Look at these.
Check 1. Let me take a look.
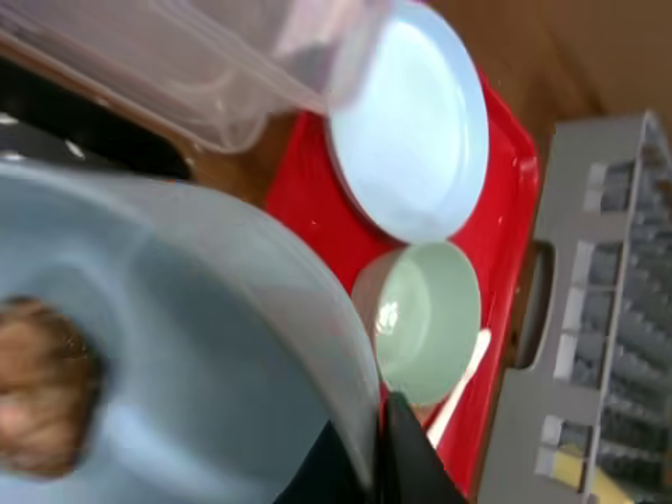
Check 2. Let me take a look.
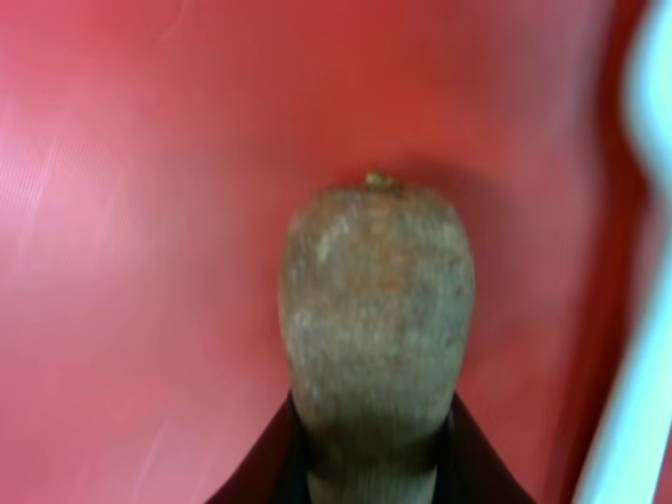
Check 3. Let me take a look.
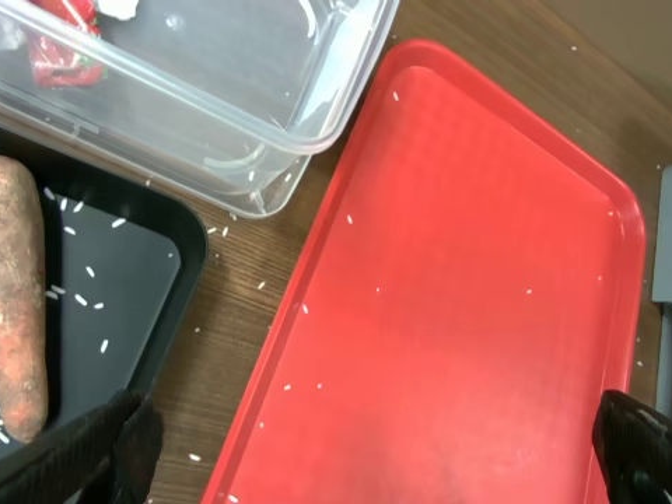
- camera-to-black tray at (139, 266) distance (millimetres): 254
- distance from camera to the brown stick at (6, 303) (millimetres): 215
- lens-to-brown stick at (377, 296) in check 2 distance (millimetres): 72
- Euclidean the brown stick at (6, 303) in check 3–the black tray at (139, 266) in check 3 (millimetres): 59
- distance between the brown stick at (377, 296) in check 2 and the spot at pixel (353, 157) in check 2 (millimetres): 37
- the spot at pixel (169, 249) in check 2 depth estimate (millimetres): 100
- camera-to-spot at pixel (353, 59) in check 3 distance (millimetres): 215
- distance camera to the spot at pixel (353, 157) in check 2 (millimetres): 96
